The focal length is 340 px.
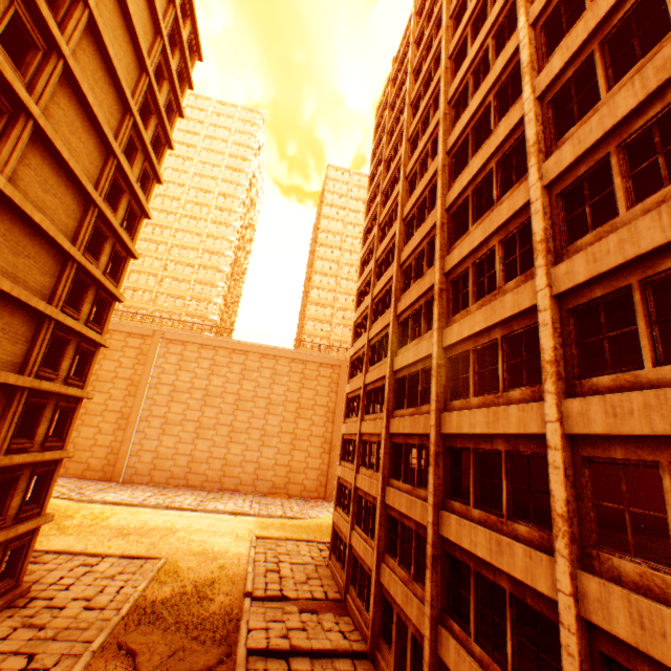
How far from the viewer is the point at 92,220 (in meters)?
16.4

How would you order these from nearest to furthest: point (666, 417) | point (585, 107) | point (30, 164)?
1. point (666, 417)
2. point (585, 107)
3. point (30, 164)

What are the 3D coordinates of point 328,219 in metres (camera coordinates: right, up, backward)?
(-1.32, 22.40, -64.88)

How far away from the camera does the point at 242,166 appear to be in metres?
64.3

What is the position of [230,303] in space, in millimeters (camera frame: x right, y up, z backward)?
(-20866, 6332, -66438)

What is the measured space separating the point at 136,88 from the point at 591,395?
2501 centimetres

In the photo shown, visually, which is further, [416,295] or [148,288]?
[148,288]

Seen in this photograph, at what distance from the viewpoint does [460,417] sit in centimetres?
1030

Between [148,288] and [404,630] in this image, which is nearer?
[404,630]

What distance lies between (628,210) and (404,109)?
75.5 feet

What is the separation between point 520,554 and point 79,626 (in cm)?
1786

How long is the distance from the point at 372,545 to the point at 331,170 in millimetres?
68205

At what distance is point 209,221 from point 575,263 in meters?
61.9

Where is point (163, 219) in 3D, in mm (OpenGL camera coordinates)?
(-29912, 20093, -58188)

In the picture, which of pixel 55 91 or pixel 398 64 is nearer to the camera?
pixel 55 91

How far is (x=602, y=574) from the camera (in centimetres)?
564

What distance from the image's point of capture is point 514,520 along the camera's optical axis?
7777mm

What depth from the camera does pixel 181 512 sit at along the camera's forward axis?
29844 mm

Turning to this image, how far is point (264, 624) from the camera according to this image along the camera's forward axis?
1488cm

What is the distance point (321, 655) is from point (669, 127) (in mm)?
19590

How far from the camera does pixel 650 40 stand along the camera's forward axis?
8008 mm

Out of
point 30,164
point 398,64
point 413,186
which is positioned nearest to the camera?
point 30,164

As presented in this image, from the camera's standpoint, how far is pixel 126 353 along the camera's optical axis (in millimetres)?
42500
